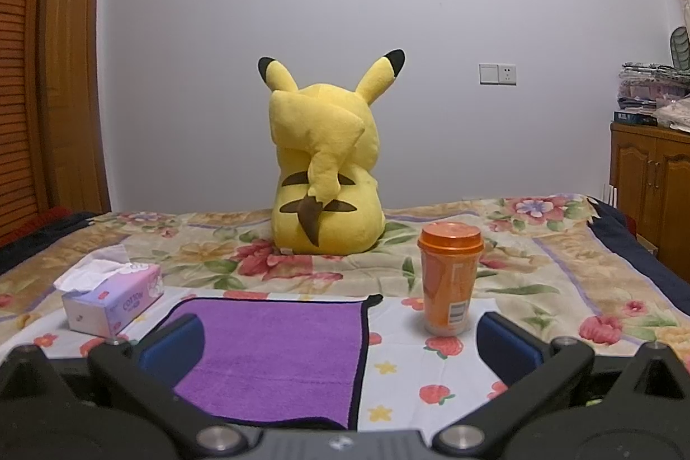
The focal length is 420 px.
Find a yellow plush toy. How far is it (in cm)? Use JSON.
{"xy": [323, 128], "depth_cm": 78.5}
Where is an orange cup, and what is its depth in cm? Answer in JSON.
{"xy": [450, 244], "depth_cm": 47.5}
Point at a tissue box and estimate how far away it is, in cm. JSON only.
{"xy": [103, 310], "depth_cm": 48.7}
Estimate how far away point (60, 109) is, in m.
1.567
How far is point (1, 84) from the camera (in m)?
0.752
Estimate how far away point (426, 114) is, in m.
1.767
